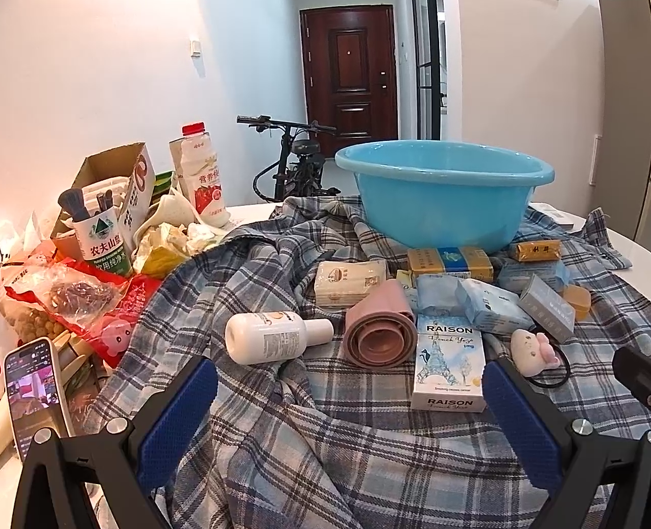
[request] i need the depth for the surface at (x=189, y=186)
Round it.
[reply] 19 inches
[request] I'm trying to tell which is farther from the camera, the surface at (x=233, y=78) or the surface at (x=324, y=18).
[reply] the surface at (x=324, y=18)
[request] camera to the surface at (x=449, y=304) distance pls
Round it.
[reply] 10 inches
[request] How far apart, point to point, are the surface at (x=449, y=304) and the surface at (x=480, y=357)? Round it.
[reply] 2 inches
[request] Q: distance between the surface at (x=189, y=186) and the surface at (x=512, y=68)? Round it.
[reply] 64 inches
